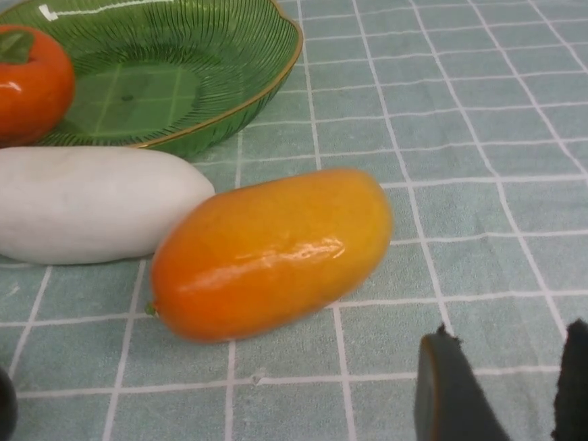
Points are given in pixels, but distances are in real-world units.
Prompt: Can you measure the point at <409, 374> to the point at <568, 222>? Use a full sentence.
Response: distance from the point at <409, 374> to the point at <568, 222> is roughly 13 cm

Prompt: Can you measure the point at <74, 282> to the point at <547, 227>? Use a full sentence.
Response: distance from the point at <74, 282> to the point at <547, 227> is roughly 24 cm

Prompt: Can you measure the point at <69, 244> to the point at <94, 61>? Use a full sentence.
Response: distance from the point at <69, 244> to the point at <94, 61> is roughly 23 cm

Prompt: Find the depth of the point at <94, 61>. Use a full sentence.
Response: Relative to the camera, the point at <94, 61> sits at a depth of 47 cm.

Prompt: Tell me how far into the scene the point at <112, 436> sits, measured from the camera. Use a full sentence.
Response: Along the camera's viewing axis, the point at <112, 436> is 24 cm out.

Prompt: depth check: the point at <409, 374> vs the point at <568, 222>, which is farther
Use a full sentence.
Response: Given the point at <409, 374> and the point at <568, 222>, the farther one from the lens is the point at <568, 222>.

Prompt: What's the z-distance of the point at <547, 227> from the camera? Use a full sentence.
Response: Looking through the camera, the point at <547, 227> is about 32 cm away.

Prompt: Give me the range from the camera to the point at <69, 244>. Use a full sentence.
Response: Looking through the camera, the point at <69, 244> is about 29 cm away.

